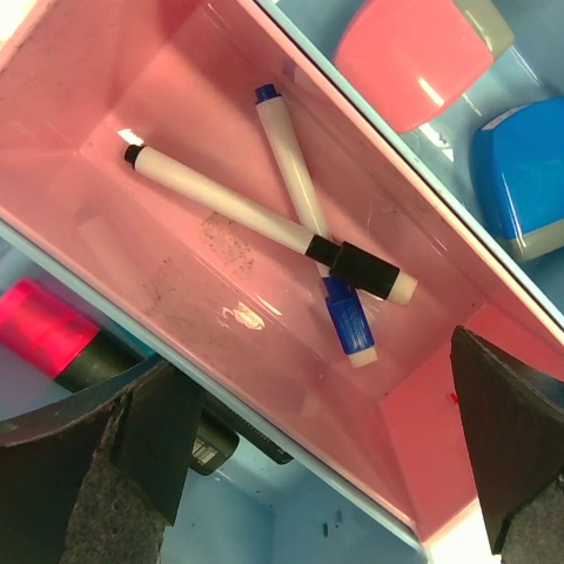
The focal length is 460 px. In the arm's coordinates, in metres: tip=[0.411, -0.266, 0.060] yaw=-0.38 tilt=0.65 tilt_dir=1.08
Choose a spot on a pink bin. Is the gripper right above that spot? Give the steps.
Pink bin: at (167, 71)
Going straight down, the gripper lands at: (322, 306)
Error right in the picture ≈ -0.054 m
Error up in the picture ≈ 0.088 m
Picture right, in the arm's axes = (cos(yaw), sin(yaw)) = (cos(-0.38), sin(-0.38)) = (0.929, -0.371)
Picture up, in the arm's axes = (-sin(yaw), cos(yaw)) = (0.371, 0.929)
Move = error right * picture right + error up * picture up = -0.054 * (0.929, -0.371) + 0.088 * (0.371, 0.929) = (-0.018, 0.102) m
Goal = tip + move = (0.411, -0.266) + (-0.018, 0.102) = (0.393, -0.164) m
Distance to move = sqrt((-0.018)^2 + 0.102^2) = 0.104 m
Lined up (within 0.02 m)? 0.104 >= 0.02, so no
